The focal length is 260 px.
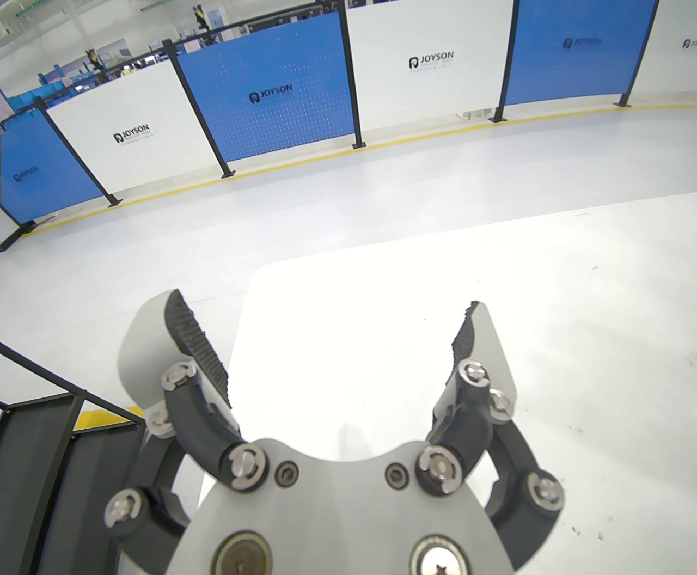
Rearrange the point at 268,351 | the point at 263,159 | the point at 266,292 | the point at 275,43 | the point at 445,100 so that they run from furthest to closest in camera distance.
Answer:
the point at 263,159 > the point at 445,100 > the point at 275,43 > the point at 266,292 > the point at 268,351

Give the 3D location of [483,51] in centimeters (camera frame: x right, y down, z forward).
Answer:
(122.5, -207.1, 205.8)

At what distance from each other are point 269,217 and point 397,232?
105.8 centimetres

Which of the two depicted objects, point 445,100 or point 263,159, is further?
point 263,159

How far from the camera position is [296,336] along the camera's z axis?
38.8cm

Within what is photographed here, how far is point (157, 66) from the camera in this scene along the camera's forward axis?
2.101m

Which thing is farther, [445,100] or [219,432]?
[445,100]

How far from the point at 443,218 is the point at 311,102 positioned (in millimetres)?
1726

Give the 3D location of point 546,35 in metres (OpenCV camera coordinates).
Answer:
(1.777, -2.227, 1.966)

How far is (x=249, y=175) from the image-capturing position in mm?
2783

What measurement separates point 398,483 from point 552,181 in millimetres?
2394

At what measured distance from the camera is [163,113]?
2.358 metres

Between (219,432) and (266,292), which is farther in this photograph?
(266,292)

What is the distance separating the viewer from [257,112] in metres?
2.424

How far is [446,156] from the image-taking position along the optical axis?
223.1 cm

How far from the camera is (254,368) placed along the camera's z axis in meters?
0.366

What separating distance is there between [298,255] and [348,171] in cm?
115.3

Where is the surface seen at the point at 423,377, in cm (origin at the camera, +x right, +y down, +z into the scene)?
(10.3, 10.1, 31.7)

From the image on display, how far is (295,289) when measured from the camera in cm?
45.0

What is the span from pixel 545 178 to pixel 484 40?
1348mm

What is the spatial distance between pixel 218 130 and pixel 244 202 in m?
0.877

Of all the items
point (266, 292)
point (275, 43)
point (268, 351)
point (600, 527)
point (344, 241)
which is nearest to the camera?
point (600, 527)

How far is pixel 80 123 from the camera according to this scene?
7.410ft
